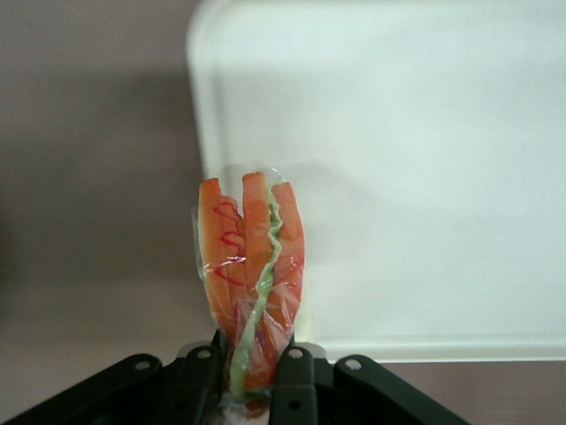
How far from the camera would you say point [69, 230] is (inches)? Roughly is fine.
approximately 10 in
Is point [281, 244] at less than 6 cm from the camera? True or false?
false
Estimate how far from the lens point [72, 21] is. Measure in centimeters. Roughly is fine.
approximately 19 cm
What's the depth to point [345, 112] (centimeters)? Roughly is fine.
approximately 21 cm
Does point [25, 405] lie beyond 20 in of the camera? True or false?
false
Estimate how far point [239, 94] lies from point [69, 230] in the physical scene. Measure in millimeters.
approximately 161 mm
